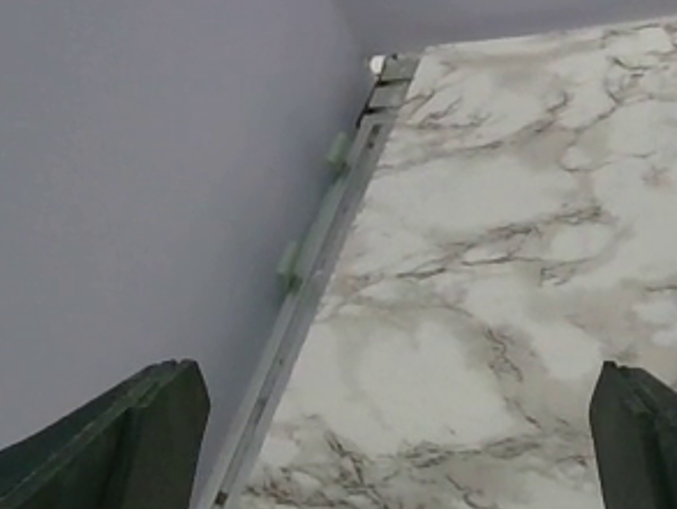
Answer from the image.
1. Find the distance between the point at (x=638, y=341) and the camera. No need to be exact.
45 centimetres
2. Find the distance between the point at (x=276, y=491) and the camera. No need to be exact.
49 centimetres
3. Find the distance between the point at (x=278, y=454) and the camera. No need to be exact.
51 centimetres
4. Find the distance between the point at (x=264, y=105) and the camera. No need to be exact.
62 centimetres
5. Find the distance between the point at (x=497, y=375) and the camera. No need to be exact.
47 centimetres
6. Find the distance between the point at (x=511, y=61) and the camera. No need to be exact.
63 centimetres
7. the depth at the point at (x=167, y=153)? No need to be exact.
54 centimetres
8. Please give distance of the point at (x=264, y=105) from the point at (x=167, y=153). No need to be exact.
10 centimetres
